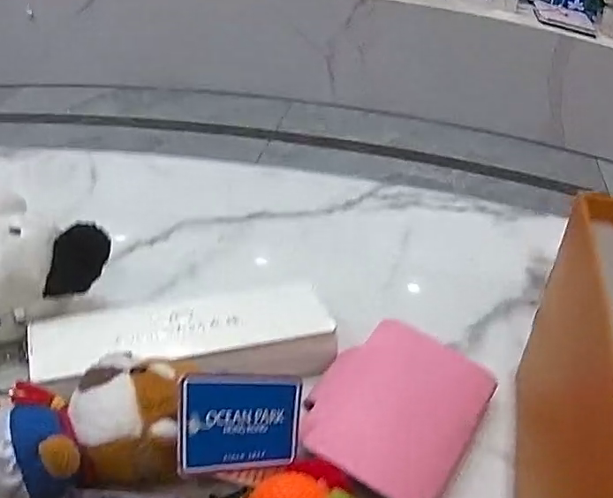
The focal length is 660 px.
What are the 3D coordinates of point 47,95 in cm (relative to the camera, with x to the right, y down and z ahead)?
(-68.8, -44.5, 169.1)

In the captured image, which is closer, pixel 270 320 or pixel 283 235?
pixel 270 320

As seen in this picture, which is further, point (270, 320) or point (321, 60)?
point (321, 60)

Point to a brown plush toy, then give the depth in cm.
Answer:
[123, 428], 24.2 cm

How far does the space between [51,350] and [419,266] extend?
0.24 m

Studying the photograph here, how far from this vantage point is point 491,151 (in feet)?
4.94

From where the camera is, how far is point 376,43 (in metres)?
1.54

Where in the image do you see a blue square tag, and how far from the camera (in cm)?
(239, 423), 25.2 cm

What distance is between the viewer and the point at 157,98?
1.66 metres

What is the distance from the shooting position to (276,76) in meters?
1.63

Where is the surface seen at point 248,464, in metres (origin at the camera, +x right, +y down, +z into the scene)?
(-0.023, 0.085, 0.254)

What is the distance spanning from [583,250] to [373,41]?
1.37 meters

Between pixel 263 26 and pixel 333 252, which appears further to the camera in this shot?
pixel 263 26

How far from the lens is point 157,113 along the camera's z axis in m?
1.58

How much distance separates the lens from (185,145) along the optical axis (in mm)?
1437

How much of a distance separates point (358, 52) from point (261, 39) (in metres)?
0.23

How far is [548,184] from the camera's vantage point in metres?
1.41

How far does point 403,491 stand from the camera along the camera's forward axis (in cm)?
26.4

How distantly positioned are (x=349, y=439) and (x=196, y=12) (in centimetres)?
148.9
